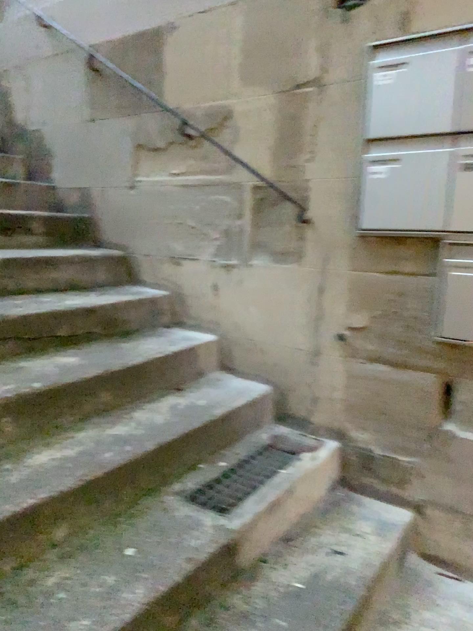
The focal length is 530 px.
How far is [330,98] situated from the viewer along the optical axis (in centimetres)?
188

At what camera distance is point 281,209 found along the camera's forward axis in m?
2.05

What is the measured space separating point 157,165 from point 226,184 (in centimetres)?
41

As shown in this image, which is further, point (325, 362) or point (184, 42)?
point (184, 42)

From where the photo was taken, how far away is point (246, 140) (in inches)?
83.7

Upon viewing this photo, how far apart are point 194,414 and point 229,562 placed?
0.53m

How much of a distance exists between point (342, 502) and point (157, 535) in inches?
30.9

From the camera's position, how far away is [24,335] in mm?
1899

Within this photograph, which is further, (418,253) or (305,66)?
(305,66)

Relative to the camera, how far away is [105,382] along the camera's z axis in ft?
6.10

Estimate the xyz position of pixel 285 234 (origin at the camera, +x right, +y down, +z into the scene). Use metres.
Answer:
(0.20, -0.29, 2.06)

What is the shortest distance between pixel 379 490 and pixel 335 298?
0.72 metres

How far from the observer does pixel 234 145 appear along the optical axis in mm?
2166

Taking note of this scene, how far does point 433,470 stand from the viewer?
179 cm

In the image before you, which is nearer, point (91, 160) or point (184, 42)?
point (184, 42)

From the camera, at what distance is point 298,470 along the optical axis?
5.90 ft

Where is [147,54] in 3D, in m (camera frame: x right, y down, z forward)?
(-0.41, -1.17, 2.43)

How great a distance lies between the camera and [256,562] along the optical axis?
148 centimetres

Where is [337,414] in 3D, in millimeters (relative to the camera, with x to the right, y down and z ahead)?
(386, 399, 1993)

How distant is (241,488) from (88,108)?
204 centimetres

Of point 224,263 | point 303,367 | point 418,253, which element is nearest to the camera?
point 418,253

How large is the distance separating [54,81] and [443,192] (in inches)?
89.4

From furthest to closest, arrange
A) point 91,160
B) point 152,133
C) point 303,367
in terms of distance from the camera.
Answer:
point 91,160 → point 152,133 → point 303,367
